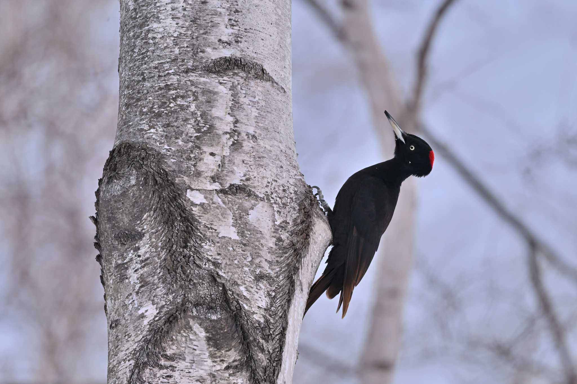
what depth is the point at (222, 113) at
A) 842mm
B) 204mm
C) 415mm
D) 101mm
A) 842mm
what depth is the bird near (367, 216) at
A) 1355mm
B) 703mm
A) 1355mm
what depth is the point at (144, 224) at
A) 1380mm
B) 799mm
B) 799mm
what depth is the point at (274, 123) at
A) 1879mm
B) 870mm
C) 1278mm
B) 870mm
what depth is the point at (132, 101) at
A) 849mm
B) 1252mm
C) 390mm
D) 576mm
A) 849mm
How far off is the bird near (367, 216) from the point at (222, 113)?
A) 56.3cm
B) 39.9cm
A) 56.3cm
